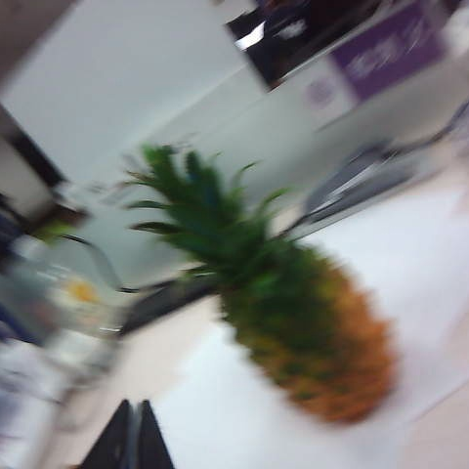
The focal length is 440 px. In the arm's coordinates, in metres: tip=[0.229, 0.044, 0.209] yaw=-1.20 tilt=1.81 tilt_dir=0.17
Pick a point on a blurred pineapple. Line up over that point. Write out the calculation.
Blurred pineapple: pixel (292, 318)
Where the gripper would land: below the image
Gap right in the image ~ 0.025 m
Gap up in the image ~ 0.166 m
Image right, in the arm's axes = (cos(yaw), sin(yaw)) = (cos(-1.20), sin(-1.20)) = (0.362, -0.932)
Image up, in the arm's axes = (-sin(yaw), cos(yaw)) = (0.932, 0.362)
Move = gap right * image right + gap up * image up = 0.025 * (0.362, -0.932) + 0.166 * (0.932, 0.362) = (0.164, 0.037) m
Goal = tip + move = (0.229, 0.044) + (0.164, 0.037) = (0.393, 0.081) m
Distance to move = sqrt(0.164**2 + 0.037**2) = 0.168 m
Already lined up (within 0.02 m)? 0.168 >= 0.02, so no
